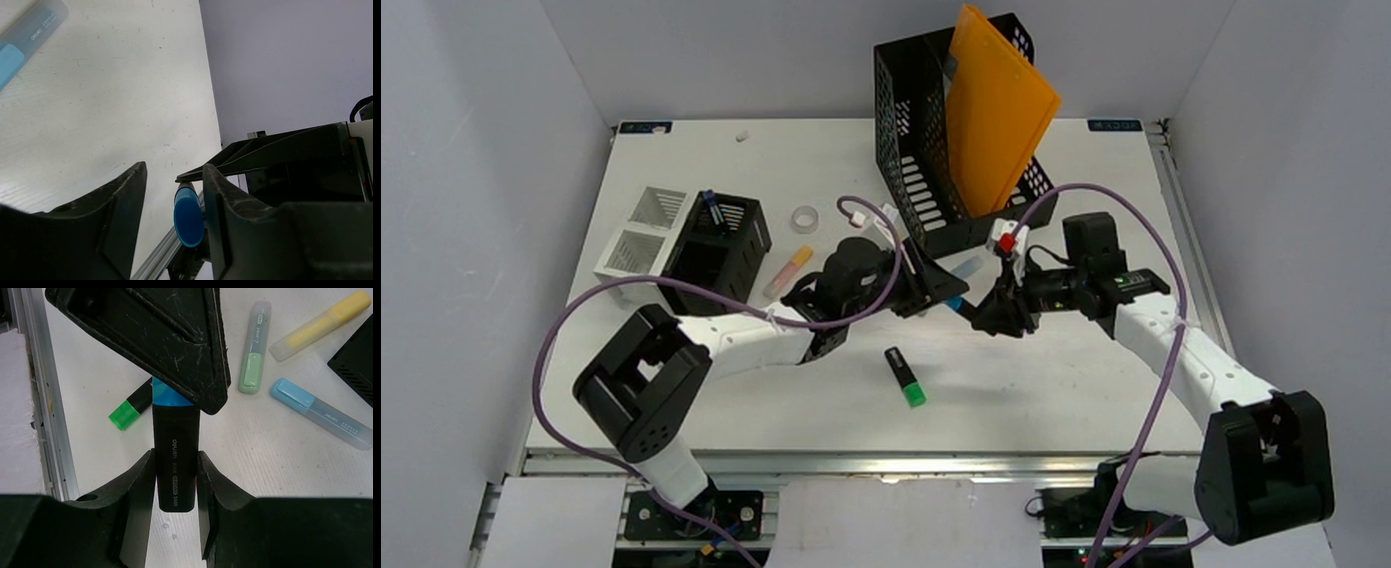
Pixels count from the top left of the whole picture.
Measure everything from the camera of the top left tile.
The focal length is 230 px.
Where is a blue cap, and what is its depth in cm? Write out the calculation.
Location: (189, 220)
Edge pixels: (173, 216), (202, 214)
Apparent span = √((202 − 173)² + (216 − 214)²) = 29 px
Actual span ≈ 1.7 cm
Distance = focal length × actual span / apparent span = 230 × 1.7 / 29 = 13.5 cm
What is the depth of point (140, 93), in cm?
33.5
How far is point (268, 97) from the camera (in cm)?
58.0
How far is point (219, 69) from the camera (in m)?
0.606
